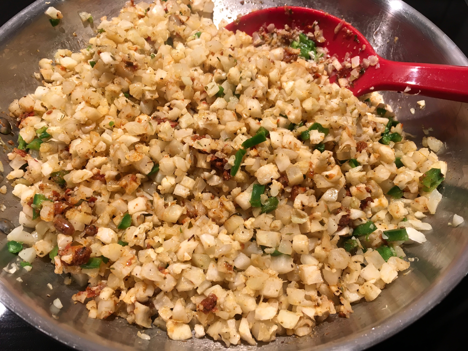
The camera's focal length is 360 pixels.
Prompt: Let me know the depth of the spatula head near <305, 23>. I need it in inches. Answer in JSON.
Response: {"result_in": 9.0}

